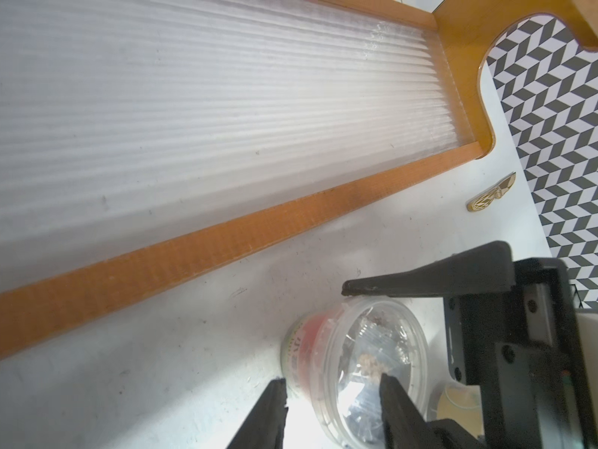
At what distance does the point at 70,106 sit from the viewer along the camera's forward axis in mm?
137

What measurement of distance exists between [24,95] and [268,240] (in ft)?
0.42

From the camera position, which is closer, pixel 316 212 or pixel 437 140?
pixel 316 212

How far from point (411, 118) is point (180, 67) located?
24.4 centimetres

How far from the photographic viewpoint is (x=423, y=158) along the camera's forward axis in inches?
11.45

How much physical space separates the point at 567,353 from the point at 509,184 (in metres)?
0.43

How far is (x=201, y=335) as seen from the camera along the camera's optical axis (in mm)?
141

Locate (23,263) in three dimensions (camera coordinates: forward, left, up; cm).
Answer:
(11.4, 11.5, -1.6)

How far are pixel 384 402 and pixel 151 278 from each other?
108mm

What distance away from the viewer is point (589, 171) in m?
0.44

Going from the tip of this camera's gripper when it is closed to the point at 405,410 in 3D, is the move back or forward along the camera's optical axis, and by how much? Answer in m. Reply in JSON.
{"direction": "back", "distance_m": 0.023}

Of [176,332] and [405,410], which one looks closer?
[405,410]

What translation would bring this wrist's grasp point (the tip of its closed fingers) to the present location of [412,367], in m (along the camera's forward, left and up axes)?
(0.033, -0.052, -0.015)

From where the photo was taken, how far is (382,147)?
0.26 meters

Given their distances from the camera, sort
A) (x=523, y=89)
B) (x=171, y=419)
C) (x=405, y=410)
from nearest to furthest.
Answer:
(x=405, y=410) → (x=171, y=419) → (x=523, y=89)

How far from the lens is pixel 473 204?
0.33 m

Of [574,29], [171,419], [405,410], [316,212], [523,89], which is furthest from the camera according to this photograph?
[523,89]

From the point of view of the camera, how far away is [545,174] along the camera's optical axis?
1.604ft

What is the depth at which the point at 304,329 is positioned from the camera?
0.482 ft

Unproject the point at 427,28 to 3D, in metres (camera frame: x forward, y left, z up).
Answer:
(0.336, -0.172, 0.244)

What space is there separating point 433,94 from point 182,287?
0.37 metres

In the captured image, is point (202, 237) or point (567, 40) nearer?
point (202, 237)

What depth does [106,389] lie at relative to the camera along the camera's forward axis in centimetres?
11.8

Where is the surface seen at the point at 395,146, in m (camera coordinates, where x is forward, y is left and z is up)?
(0.268, -0.106, 0.078)

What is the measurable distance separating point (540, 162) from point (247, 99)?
2.028ft

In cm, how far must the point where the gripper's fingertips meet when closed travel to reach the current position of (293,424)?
8.7

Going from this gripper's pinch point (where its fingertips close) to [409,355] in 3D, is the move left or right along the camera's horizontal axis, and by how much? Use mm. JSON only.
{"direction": "right", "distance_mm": 51}
